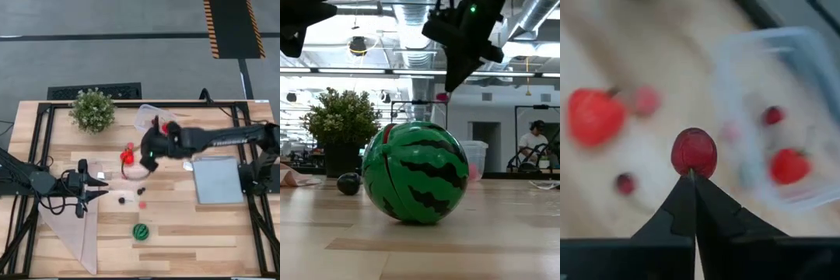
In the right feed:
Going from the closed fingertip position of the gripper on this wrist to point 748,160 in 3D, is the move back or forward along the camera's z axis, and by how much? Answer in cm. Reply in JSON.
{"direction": "forward", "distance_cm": 13.8}

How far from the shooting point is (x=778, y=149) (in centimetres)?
33.3

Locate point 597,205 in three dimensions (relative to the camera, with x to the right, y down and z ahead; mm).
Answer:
(-106, 68, 247)

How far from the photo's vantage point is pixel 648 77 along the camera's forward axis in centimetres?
30.3

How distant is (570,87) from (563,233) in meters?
0.158

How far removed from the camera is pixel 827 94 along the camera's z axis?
0.991 feet

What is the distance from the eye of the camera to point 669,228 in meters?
0.061

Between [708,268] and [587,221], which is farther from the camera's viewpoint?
[587,221]

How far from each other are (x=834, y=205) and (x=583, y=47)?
366 millimetres

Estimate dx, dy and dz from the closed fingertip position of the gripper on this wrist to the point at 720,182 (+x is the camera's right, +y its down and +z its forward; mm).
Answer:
(26, 30, 187)

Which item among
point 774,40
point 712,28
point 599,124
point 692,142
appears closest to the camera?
point 692,142

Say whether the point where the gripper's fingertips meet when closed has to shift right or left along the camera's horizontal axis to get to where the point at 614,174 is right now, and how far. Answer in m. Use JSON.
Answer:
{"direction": "left", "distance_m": 0.088}

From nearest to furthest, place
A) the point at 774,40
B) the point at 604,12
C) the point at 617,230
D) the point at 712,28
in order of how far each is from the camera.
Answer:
the point at 617,230 < the point at 774,40 < the point at 604,12 < the point at 712,28

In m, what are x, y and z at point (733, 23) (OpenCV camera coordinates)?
(0.045, -0.165, 0.365)

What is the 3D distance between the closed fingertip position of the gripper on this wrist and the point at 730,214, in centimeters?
4.1

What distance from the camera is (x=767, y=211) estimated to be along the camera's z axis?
1.003 feet

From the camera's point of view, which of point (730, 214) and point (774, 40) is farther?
point (774, 40)

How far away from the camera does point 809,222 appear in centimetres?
32.0

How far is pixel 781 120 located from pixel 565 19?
299mm

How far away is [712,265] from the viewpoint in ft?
0.246

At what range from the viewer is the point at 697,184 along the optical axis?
94 millimetres

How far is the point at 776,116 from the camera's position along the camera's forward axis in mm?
330

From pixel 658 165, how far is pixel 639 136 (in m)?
0.040

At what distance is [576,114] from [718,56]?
0.204m

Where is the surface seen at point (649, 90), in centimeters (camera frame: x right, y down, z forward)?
(-5.6, -5.4, 27.0)

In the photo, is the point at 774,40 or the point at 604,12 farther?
the point at 604,12

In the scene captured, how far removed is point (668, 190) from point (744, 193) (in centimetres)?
9.1
